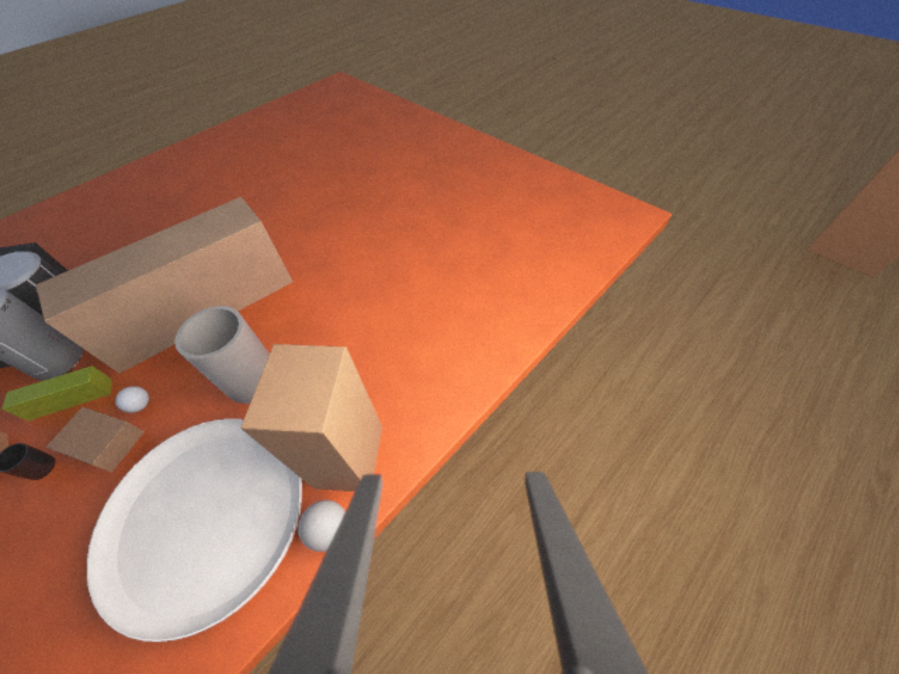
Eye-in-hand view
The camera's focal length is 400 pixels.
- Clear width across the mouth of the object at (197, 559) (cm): 20.7
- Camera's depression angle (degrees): 55
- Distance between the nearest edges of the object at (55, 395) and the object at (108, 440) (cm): 3.0
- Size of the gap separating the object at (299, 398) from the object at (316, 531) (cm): 1.6
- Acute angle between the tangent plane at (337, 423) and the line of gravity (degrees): 0
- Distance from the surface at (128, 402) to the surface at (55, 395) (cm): 9.5
